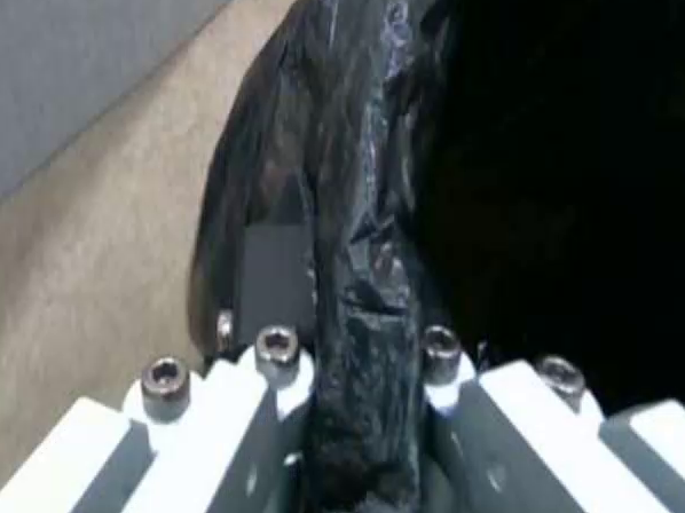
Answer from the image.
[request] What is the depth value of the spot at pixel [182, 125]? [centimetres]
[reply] I'd estimate 60.3 centimetres.
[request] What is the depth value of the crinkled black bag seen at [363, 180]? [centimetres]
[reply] I'd estimate 9.9 centimetres.
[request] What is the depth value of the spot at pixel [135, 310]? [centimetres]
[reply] I'd estimate 49.4 centimetres.
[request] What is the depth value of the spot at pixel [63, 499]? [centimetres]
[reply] I'd estimate 6.8 centimetres.
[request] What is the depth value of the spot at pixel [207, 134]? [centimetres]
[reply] I'd estimate 60.3 centimetres.
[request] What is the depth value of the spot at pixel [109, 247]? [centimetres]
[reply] I'd estimate 51.7 centimetres.
